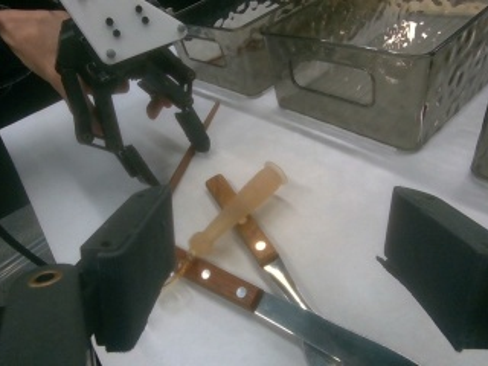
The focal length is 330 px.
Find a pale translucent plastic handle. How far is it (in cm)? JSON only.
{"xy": [269, 179], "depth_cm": 22.8}
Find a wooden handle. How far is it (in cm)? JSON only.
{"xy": [202, 272], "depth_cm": 20.4}
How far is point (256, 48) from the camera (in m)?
0.336
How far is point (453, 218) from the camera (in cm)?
7.9
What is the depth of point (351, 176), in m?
0.246
